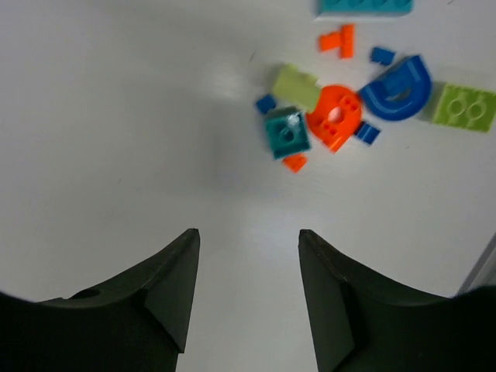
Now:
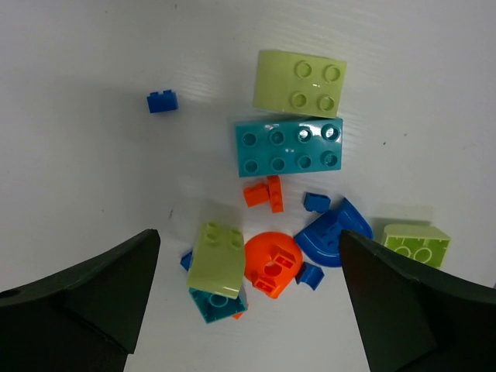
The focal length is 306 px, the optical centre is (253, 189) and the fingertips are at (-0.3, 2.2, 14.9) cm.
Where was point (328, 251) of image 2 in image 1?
[388, 106]
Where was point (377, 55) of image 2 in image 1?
out of view
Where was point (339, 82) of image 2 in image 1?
out of view
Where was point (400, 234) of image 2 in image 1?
[457, 83]
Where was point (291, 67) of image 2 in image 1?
out of view
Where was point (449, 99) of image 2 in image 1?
out of view
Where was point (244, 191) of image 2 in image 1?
[318, 38]
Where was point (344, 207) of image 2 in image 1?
[407, 61]
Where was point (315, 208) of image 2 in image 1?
[382, 59]
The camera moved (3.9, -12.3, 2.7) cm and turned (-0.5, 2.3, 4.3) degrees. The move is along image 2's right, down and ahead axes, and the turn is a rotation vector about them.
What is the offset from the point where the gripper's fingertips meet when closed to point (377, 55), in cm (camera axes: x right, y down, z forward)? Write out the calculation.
Same point in image 1: out of view, so can't triangulate
Depth by eye ~ 18.3 cm
Right of the camera = (x - centre x) * depth / focal length = (377 - 253) * 18.3 / 306 = 7.4 cm
Down from the camera = (y - centre y) * depth / focal length = (55 - 189) * 18.3 / 306 = -8.0 cm
From the fingertips = (right, down, depth) - fingertips = (7.4, -8.0, 18.3) - (-0.3, 2.2, 14.9) = (7.7, -10.2, 3.4) cm
Would closing now pinch that exact spot? no
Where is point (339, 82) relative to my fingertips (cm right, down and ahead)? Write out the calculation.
Same point in image 1: out of view, so can't triangulate
Depth by eye ~ 17.0 cm
Right of the camera = (x - centre x) * depth / focal length = (339 - 253) * 17.0 / 306 = 4.8 cm
Down from the camera = (y - centre y) * depth / focal length = (82 - 189) * 17.0 / 306 = -5.9 cm
From the fingertips = (right, down, depth) - fingertips = (4.8, -5.9, 17.0) - (-0.3, 2.2, 14.9) = (5.1, -8.1, 2.1) cm
Would closing now pinch that exact spot? no
